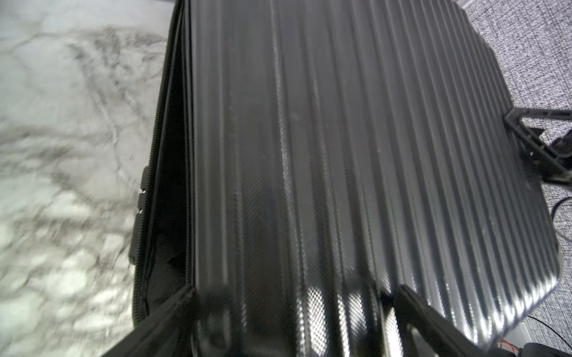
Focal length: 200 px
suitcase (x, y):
(340, 154)
